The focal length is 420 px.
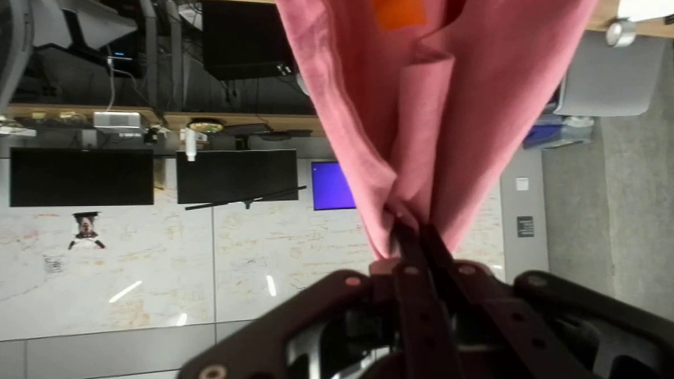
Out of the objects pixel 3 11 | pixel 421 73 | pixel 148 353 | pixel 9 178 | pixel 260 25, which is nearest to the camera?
pixel 421 73

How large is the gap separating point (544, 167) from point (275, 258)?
2.443 metres

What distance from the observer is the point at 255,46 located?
7.771 feet

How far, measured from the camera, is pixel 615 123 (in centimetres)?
312.1

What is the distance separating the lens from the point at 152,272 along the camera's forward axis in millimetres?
3073

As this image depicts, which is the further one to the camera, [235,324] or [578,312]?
[235,324]

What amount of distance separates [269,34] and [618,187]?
2725 millimetres

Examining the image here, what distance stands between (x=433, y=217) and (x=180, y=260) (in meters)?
3.226

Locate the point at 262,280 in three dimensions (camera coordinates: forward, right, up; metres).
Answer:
(3.251, -0.577, -0.703)

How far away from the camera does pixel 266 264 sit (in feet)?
10.699

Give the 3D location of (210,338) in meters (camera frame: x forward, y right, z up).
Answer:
(3.139, -0.948, -1.117)

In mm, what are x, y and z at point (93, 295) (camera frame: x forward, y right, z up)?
(2981, -1722, -749)

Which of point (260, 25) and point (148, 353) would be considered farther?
point (148, 353)

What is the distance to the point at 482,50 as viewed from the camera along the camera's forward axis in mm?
170

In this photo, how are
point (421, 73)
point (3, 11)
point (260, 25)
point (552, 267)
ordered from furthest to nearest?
point (552, 267) > point (260, 25) > point (3, 11) > point (421, 73)

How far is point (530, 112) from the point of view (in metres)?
0.163

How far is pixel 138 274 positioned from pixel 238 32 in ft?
6.122

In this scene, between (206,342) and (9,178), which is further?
(206,342)

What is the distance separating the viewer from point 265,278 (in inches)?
128.20

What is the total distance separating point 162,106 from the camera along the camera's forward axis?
2.932 m

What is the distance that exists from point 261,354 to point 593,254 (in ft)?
12.403

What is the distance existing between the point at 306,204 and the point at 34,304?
78.55 inches

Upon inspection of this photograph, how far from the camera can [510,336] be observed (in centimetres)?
9.0
